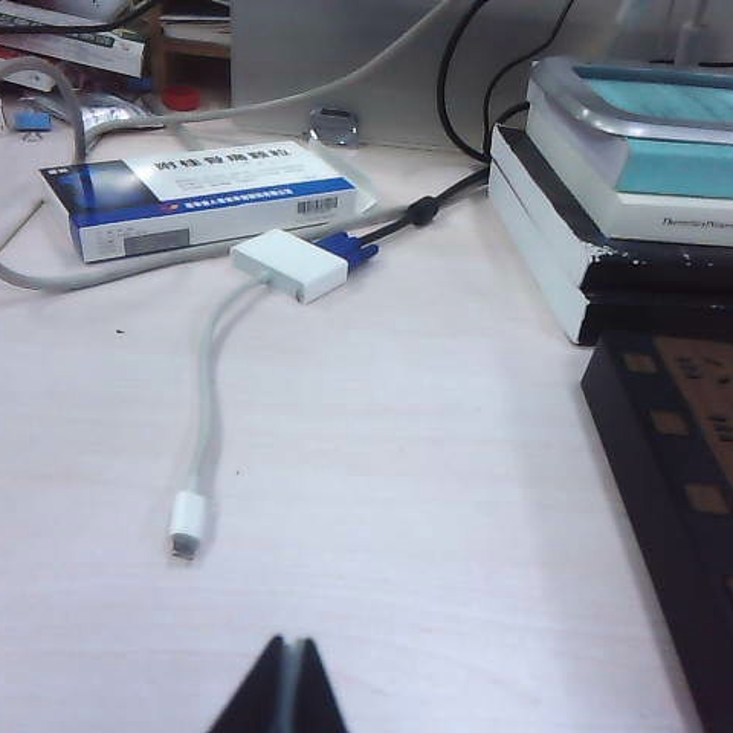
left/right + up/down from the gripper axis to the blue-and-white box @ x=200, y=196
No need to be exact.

Left: 96 mm; down: 39 mm.

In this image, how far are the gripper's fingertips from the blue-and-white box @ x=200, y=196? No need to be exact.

390 mm.

